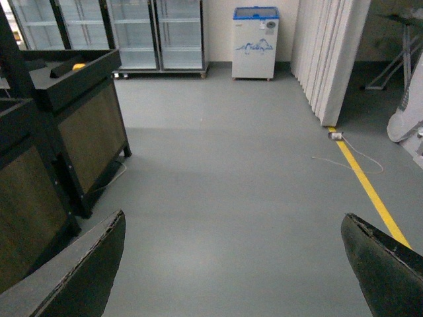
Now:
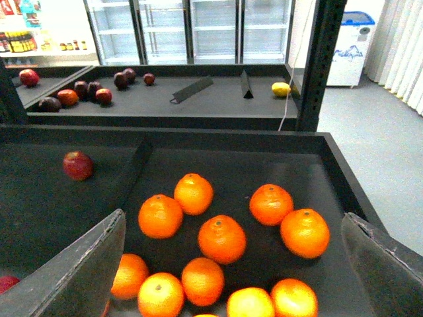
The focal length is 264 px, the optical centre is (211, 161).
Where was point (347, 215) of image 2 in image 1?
on the gripper
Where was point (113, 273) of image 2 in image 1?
on the gripper
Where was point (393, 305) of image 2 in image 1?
on the gripper
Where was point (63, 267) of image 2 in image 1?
on the gripper
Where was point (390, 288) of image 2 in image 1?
on the gripper
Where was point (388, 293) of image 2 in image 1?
on the gripper
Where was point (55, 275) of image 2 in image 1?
on the gripper
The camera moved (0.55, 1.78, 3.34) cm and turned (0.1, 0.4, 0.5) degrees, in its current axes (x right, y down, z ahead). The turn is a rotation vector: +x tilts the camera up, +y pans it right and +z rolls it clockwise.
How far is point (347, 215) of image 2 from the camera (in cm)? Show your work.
In image 1: it moves with the camera, so can't triangulate
Depth ≈ 9.8 cm
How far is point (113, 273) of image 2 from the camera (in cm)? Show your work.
In image 1: it moves with the camera, so can't triangulate
Depth ≈ 8.8 cm
